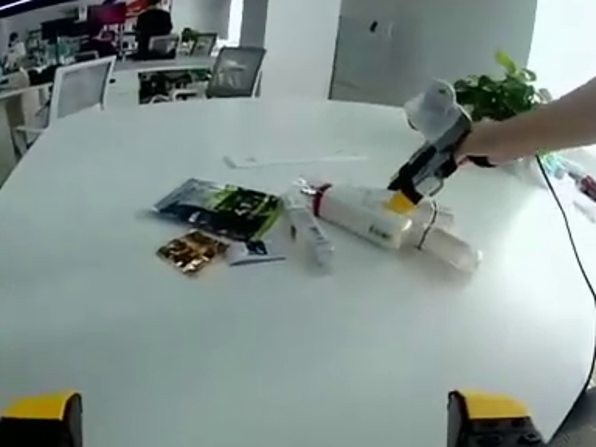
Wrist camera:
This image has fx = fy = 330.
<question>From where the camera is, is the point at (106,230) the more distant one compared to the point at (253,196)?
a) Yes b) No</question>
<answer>b</answer>
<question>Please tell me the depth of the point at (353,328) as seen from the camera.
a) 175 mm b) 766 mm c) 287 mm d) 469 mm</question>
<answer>c</answer>
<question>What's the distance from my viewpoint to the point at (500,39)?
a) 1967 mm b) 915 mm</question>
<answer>a</answer>
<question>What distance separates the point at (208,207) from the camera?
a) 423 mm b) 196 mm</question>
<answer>a</answer>
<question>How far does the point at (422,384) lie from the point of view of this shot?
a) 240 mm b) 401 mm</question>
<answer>a</answer>
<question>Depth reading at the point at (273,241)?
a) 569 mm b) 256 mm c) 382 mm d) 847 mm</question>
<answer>c</answer>
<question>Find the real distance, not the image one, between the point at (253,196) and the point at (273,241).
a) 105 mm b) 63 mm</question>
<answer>a</answer>
